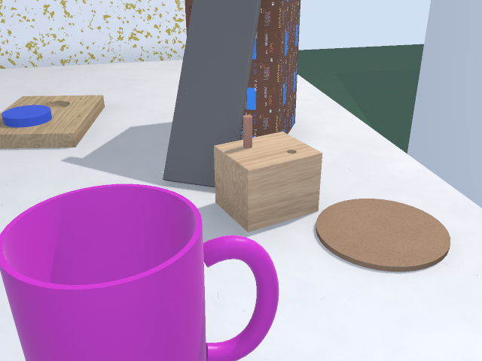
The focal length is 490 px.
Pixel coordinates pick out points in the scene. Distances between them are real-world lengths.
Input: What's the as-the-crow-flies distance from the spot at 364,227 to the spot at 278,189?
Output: around 2.8 inches
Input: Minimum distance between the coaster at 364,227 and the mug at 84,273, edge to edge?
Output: around 4.6 inches
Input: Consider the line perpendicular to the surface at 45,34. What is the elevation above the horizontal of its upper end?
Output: around 0 degrees
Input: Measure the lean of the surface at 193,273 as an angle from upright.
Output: around 0 degrees
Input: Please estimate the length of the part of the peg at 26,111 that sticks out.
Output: around 0.4 inches
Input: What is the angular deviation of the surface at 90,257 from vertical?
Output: around 1 degree
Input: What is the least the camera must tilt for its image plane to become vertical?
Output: around 26 degrees
